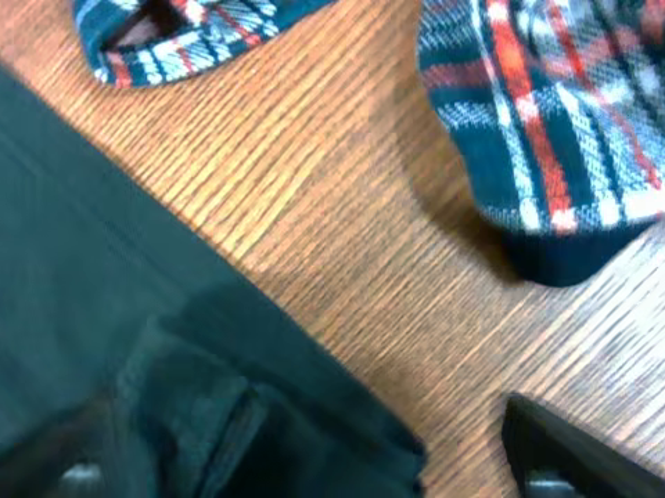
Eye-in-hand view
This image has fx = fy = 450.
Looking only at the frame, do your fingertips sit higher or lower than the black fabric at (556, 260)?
lower

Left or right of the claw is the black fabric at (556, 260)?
right

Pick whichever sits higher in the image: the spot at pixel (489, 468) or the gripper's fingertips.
the gripper's fingertips

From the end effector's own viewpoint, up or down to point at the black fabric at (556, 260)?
up

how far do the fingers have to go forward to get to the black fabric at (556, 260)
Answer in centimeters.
2.3 centimeters

